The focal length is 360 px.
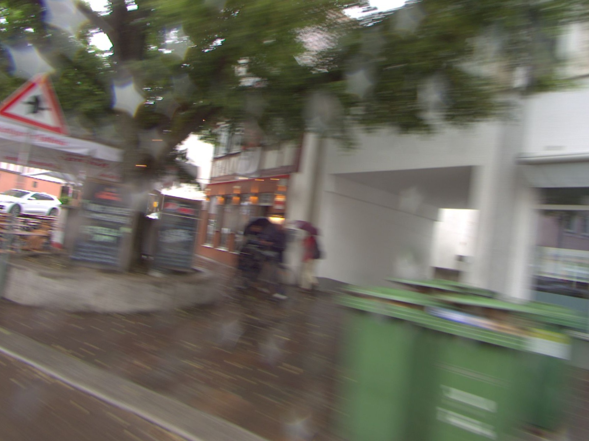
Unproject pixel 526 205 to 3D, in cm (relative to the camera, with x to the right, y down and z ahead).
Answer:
(401, -24, 606)

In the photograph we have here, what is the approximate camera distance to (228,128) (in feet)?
23.4

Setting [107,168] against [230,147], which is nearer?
[107,168]

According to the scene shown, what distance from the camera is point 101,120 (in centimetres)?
707

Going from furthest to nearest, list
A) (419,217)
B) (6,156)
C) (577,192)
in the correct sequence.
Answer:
(419,217) > (6,156) > (577,192)

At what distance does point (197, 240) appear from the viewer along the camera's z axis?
672 centimetres

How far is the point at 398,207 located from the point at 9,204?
2199 centimetres

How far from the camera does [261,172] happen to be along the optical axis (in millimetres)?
11597

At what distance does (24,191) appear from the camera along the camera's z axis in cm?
2325

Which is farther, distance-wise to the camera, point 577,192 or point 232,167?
point 232,167

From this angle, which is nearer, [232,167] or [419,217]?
[419,217]

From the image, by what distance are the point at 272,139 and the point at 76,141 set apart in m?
3.60

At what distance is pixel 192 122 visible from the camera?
664 cm

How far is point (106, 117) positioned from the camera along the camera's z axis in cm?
855

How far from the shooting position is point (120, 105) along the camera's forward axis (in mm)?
6530

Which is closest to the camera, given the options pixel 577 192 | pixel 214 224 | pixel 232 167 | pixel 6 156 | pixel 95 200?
pixel 95 200

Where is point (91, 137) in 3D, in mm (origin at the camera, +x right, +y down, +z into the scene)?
(-4087, -1609, 7597)

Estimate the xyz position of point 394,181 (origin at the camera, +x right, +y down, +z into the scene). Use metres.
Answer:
(2.59, -0.97, 9.35)

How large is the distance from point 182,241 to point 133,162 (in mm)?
1530

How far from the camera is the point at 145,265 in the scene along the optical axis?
6702mm

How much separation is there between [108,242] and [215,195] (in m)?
9.01

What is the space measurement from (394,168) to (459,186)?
189 cm

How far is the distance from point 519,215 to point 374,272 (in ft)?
17.7
